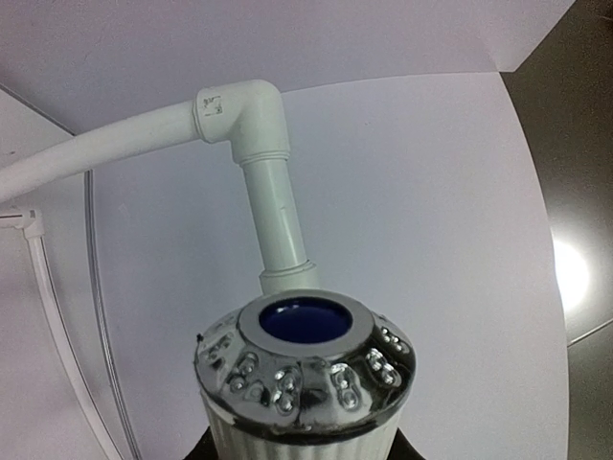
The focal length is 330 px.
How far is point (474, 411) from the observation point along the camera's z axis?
51.6 cm

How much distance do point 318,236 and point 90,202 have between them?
45.8 centimetres

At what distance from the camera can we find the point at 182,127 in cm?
17.9

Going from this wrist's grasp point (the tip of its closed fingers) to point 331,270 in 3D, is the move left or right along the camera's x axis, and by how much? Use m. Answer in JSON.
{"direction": "right", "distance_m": 0.053}

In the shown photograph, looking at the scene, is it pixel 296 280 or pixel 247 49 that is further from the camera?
pixel 247 49

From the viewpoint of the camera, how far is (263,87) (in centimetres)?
17.4

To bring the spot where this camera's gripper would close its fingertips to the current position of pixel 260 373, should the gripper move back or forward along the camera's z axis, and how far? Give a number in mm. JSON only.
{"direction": "back", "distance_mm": 42}

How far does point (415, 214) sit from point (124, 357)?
24.14 inches

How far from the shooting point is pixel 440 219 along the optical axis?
0.57 meters

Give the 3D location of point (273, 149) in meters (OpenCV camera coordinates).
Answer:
(-0.014, -0.045, 0.179)

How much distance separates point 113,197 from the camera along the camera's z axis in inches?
23.25

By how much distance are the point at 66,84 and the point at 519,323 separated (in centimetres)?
92.2

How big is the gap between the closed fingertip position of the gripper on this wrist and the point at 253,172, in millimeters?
124

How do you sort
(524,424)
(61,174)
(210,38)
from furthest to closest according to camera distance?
(524,424)
(210,38)
(61,174)

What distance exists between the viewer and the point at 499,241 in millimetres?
561

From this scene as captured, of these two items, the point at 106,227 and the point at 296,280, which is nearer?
the point at 296,280

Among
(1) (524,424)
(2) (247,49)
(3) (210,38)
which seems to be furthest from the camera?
(1) (524,424)

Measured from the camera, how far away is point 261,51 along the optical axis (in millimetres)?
471

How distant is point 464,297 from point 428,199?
0.19 metres

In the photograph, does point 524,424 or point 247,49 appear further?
point 524,424

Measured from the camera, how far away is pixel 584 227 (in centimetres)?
61.8

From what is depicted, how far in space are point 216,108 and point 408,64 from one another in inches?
21.23

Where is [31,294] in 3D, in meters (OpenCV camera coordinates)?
(-0.381, 0.091, 0.356)

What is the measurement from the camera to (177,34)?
0.39 meters

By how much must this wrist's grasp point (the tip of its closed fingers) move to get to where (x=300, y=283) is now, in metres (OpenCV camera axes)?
(-0.002, -0.021, 0.095)

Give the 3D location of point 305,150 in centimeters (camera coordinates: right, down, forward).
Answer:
(1.0, -14.5, 59.0)

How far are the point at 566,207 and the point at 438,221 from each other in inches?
16.05
